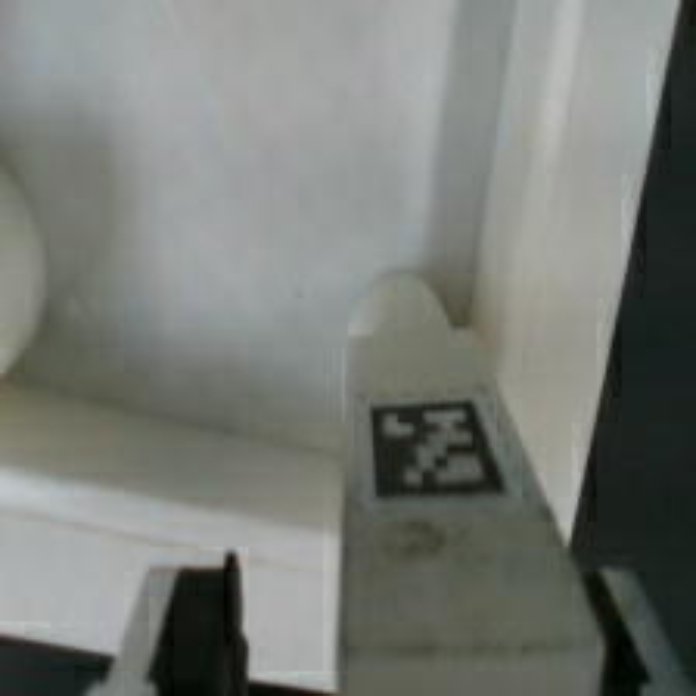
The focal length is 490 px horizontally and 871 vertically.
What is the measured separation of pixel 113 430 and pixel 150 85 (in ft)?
0.17

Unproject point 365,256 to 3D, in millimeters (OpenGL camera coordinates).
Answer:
(3, 14, -138)

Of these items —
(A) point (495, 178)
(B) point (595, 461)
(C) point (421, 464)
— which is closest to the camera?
(C) point (421, 464)

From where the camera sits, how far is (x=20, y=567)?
4.77 inches

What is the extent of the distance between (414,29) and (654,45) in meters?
0.06

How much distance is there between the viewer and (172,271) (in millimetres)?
136

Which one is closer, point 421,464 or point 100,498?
point 421,464

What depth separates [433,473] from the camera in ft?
0.28

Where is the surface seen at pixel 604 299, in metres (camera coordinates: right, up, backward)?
(0.060, 0.006, -0.118)

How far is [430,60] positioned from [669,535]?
121 mm

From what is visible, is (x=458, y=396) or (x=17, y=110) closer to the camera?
(x=458, y=396)

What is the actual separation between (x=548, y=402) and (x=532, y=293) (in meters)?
0.02

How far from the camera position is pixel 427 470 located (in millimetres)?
86

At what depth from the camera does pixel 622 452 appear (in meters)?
0.16

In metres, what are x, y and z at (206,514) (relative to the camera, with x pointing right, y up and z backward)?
(-0.036, -0.024, -0.122)

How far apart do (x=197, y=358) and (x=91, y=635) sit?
0.05 meters

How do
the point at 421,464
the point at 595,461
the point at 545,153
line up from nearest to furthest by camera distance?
the point at 421,464, the point at 545,153, the point at 595,461

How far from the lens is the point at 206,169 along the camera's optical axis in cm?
13.1

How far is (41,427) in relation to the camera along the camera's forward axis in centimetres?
12.8

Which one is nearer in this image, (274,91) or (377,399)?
(377,399)

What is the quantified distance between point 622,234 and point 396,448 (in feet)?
0.22

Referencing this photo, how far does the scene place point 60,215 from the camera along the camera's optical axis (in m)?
0.13

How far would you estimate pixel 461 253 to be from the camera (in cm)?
14.0
